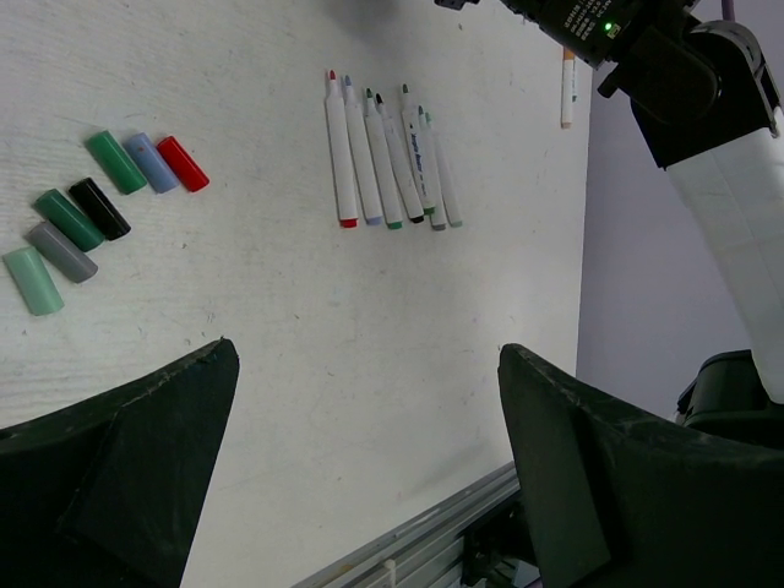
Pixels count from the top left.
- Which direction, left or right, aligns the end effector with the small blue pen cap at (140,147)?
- left
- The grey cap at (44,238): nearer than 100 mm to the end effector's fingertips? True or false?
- false
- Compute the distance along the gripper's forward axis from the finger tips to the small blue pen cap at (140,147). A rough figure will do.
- approx. 13 cm
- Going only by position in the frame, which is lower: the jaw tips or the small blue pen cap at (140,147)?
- the jaw tips
